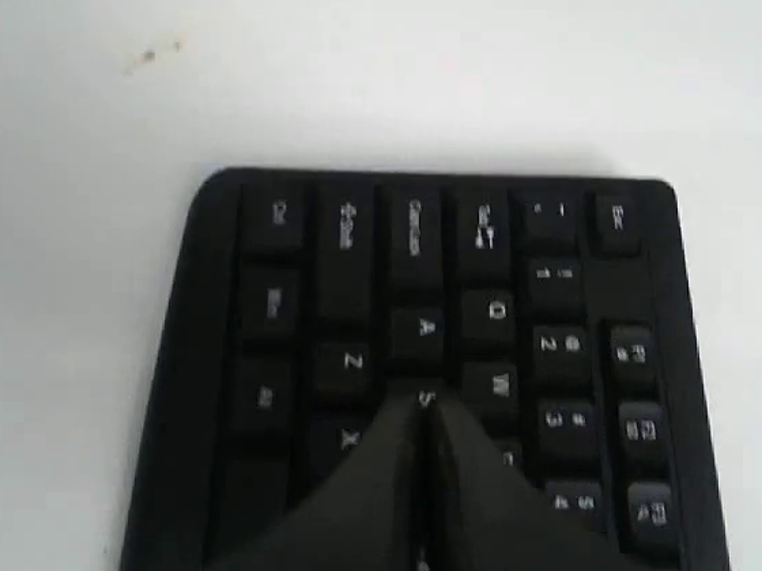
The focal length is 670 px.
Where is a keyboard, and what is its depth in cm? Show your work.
Position in the image: (332, 292)
Edge pixels: (150, 401), (701, 389)
Apparent size = √((701 − 150)² + (401 − 389)²) = 551 px
Physical size ≈ 14.3 cm
Distance from the camera = focal length × physical size ÷ apparent size = 670 × 14.3 ÷ 551 = 17.4 cm
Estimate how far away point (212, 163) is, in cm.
20.8
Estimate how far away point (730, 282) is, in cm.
20.8
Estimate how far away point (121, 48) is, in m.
0.219
